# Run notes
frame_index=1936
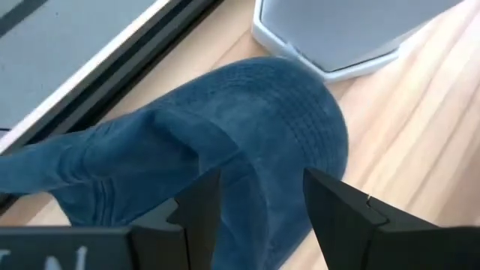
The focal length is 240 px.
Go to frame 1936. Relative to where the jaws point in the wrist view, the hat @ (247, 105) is 0.026 m up.
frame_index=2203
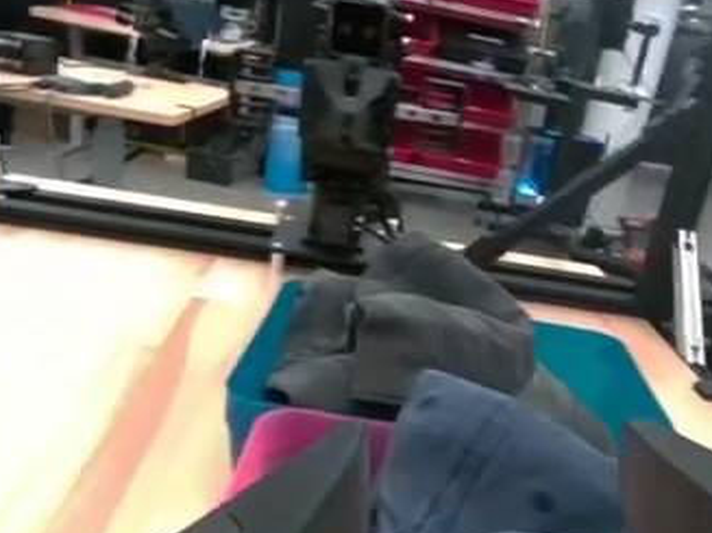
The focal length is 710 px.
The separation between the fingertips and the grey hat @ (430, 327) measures 0.259 m.
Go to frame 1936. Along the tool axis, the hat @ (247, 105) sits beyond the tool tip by 0.035 m.
